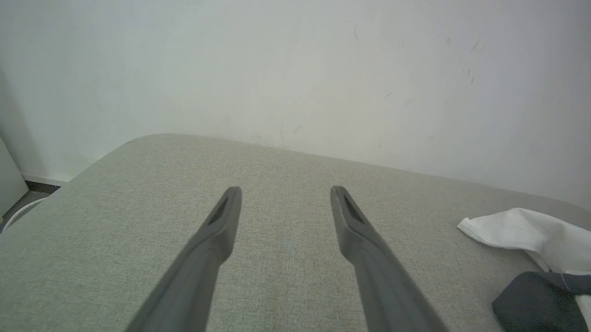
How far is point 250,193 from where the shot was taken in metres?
0.30

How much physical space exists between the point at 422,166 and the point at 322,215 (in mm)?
483

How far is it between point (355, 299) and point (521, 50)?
63.7 centimetres

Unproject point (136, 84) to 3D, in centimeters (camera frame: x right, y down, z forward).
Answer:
(-37.5, -18.5, 53.1)

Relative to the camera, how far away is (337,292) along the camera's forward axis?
0.20 m

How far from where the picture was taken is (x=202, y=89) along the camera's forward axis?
536mm

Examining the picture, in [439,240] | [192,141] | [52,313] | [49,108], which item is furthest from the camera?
[49,108]

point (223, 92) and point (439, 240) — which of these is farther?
point (223, 92)

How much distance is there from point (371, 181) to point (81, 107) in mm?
721

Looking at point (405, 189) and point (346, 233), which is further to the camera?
point (405, 189)

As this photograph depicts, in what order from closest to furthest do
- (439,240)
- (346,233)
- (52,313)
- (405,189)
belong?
(346,233) < (52,313) < (439,240) < (405,189)

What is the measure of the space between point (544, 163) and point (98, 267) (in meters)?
1.00

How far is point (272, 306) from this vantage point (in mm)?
184

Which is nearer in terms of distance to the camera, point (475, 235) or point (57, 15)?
point (475, 235)

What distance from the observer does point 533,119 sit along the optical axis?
1.803 feet

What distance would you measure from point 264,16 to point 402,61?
12.19 inches

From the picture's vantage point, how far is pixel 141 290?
18.1 cm

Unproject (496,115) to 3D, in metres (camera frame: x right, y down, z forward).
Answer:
(0.507, -0.114, 0.548)

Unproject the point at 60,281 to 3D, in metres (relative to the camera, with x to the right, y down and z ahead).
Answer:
(-0.191, 0.099, 0.175)

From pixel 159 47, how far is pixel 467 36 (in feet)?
2.16

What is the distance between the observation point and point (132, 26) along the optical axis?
467 mm

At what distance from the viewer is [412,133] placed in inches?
22.90

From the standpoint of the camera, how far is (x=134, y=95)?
0.55 m
